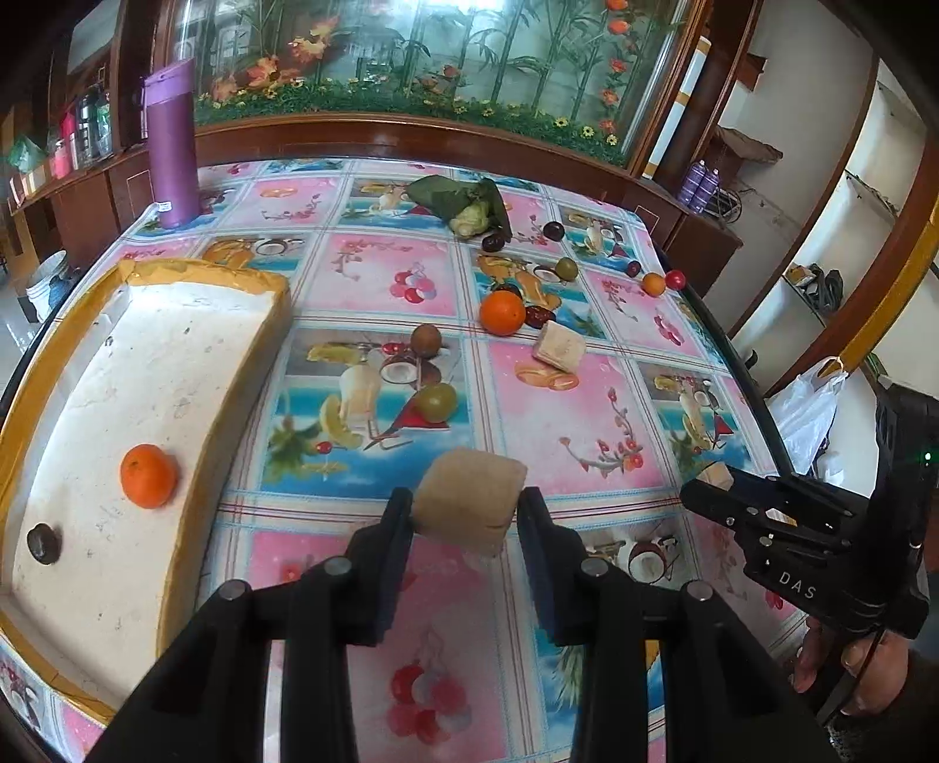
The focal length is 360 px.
How broad is the tan chunk? Give it in centimetres. Round it. Say it as you would aloud. Answer: three centimetres
depth check: the tablecloth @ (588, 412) vs the tan chunk, which is farther Answer: the tablecloth
Quick one: depth of the green grape? Give it in centimetres. Round it. Say it as you would aloud. Answer: twenty-one centimetres
